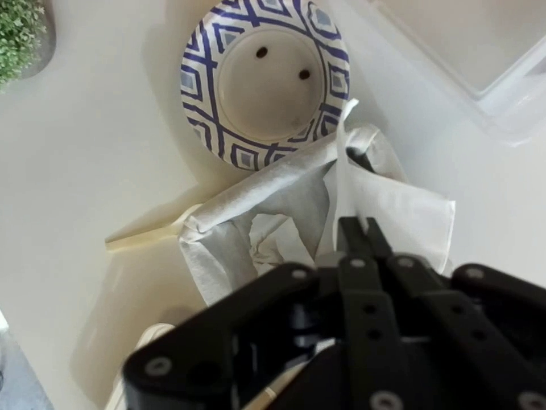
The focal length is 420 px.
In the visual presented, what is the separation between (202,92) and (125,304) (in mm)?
253

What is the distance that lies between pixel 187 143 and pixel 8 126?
22.2 centimetres

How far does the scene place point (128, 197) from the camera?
1.476ft

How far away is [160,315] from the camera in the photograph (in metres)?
0.46

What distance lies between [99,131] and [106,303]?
19.4 cm

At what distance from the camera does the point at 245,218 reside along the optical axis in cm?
39.0

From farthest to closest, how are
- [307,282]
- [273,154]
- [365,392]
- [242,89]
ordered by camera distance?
[242,89]
[273,154]
[307,282]
[365,392]

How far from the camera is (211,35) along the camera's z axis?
0.37 m

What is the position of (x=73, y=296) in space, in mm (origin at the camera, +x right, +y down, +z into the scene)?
(-233, 107, 492)

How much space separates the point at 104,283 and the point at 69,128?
175mm

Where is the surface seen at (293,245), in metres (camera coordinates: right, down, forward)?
(0.018, 0.036, 0.372)

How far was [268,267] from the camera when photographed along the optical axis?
0.36 metres

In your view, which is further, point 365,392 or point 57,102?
point 57,102

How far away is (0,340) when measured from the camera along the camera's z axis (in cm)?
177.1

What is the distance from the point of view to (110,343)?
0.49 m

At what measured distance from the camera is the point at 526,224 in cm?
35.4

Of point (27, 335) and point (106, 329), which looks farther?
point (27, 335)

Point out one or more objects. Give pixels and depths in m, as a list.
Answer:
- napkin (345, 177): 0.209 m
